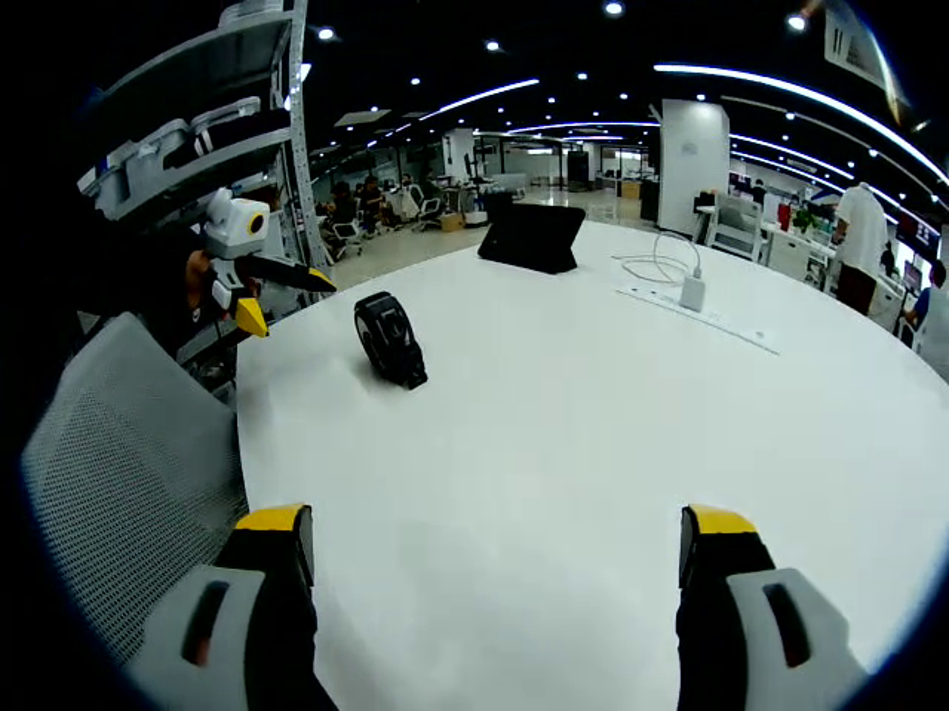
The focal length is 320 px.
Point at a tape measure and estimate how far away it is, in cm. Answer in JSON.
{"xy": [389, 338], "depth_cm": 30.6}
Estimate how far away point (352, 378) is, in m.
0.345
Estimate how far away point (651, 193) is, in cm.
451.0
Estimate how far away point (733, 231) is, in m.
1.995
